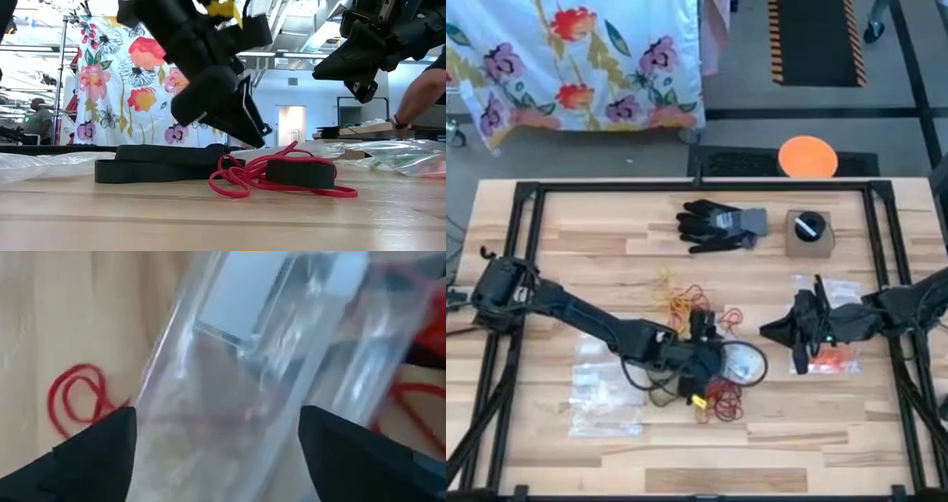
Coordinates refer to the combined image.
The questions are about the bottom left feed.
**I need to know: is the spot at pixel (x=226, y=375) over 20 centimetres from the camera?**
No.

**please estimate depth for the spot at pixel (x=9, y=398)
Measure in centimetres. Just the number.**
19.4

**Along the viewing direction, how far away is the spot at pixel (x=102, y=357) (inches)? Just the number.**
7.0

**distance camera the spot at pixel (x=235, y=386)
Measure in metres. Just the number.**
0.151

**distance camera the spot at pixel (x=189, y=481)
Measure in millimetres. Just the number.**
149

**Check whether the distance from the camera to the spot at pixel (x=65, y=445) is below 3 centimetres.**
No.

